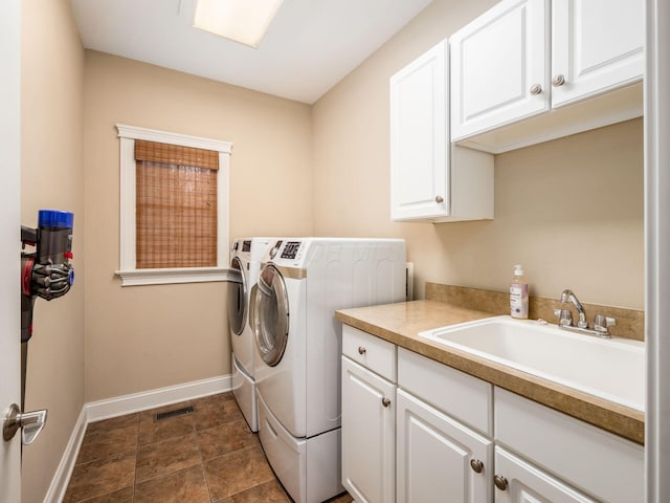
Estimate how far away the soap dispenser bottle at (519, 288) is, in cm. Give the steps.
Opposite edges: (519, 265), (519, 319)
Actual size ≈ 23.3 cm
Size in the image = 319 − 265 = 54 px
Focal length ≈ 320 px
Distance from the camera = focal length × actual size ÷ size in the image = 320 × 23.3 ÷ 54 = 138.1 cm
